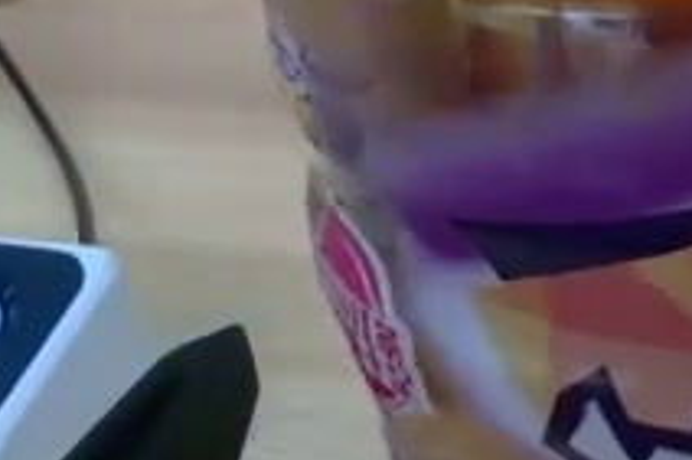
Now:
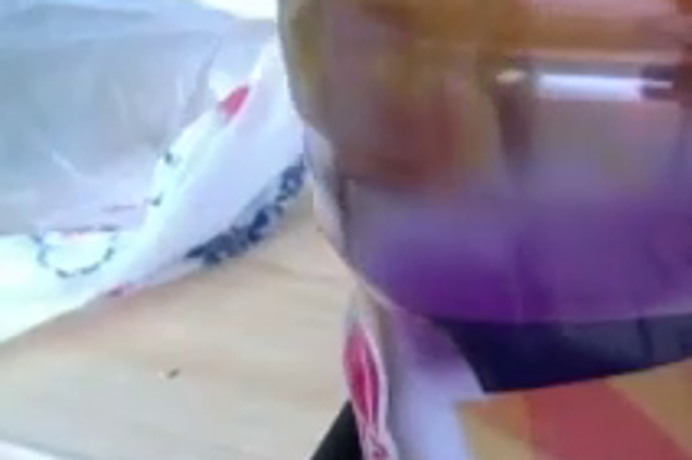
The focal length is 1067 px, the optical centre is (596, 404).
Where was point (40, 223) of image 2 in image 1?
out of view
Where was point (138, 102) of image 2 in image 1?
out of view
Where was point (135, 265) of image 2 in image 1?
out of view
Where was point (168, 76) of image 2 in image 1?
out of view
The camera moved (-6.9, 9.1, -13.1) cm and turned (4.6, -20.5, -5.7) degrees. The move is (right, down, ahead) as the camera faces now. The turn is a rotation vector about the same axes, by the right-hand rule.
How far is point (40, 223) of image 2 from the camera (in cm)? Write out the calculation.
In image 1: out of view, so can't triangulate
Depth by eye ~ 54.8 cm
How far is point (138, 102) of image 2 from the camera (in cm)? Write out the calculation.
In image 1: out of view, so can't triangulate
Depth by eye ~ 63.8 cm
